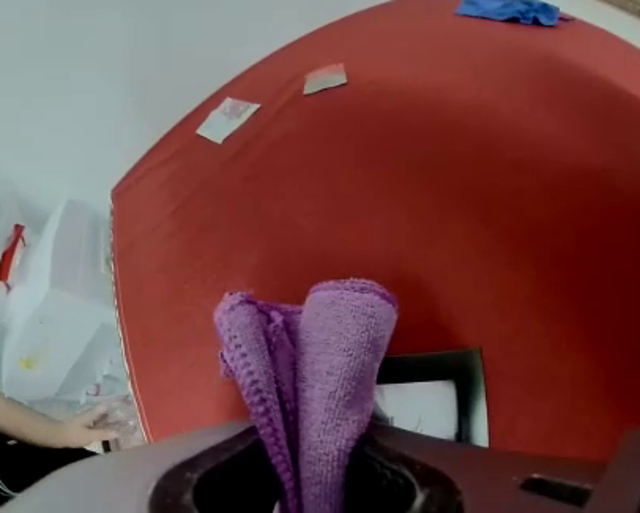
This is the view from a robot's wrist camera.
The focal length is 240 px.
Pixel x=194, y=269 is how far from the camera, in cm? about 21 centimeters
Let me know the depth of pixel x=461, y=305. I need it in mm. about 131 millimeters
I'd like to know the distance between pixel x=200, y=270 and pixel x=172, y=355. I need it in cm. about 8 centimeters
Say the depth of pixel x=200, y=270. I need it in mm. about 208 millimeters
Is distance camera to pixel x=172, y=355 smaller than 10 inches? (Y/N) Y
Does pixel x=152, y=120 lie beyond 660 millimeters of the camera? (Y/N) N
